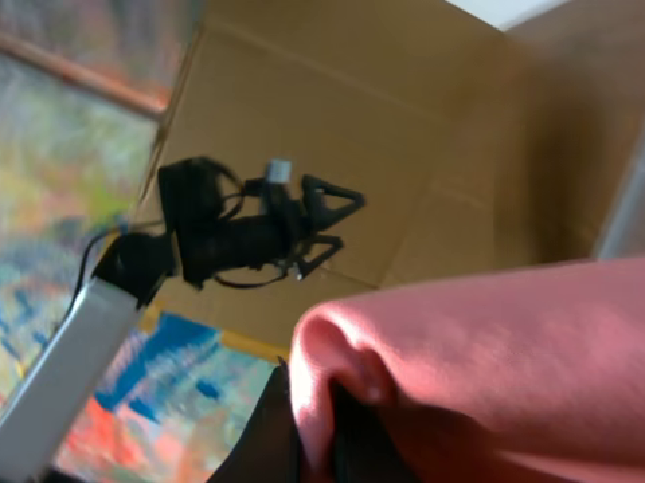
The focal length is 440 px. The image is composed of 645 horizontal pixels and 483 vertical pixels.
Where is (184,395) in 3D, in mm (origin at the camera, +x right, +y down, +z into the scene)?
(-319, 357, 1005)

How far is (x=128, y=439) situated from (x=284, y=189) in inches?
32.92

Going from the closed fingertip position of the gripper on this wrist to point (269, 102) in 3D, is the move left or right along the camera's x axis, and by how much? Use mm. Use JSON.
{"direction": "left", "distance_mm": 105}

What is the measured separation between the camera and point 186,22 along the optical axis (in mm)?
830

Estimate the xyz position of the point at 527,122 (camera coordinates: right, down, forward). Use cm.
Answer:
(30.5, -17.7, 64.8)

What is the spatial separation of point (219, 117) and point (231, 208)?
1.385 ft

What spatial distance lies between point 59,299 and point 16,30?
0.537 meters

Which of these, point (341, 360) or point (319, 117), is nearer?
point (341, 360)

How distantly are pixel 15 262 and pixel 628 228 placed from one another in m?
1.039

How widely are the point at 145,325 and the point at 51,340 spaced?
58.8cm

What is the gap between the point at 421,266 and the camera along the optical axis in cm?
81.2

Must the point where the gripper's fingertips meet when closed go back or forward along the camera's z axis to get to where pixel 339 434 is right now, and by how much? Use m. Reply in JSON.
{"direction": "back", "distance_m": 0.028}

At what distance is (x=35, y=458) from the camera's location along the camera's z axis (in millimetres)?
378

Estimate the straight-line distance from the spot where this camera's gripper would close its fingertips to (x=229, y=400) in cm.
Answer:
101.1

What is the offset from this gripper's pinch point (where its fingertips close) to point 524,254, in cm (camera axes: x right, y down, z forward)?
(25.2, -1.9, 44.7)

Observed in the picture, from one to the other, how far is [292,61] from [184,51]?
21.0cm

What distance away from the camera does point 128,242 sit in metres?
0.425

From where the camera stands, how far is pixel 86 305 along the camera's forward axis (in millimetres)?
404

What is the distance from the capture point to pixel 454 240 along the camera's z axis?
0.725 metres

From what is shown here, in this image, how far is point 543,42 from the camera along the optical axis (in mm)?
690

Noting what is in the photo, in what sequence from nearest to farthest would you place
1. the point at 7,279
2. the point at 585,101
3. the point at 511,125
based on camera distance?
the point at 585,101
the point at 511,125
the point at 7,279

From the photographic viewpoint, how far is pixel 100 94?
84.2 cm

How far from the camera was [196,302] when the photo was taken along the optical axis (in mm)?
953

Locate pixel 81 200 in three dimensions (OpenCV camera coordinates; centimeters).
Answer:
(-49.4, -8.4, 88.2)

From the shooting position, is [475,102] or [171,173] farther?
[475,102]

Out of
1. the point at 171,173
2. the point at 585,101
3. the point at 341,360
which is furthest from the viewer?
the point at 585,101

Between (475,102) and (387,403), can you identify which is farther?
(475,102)
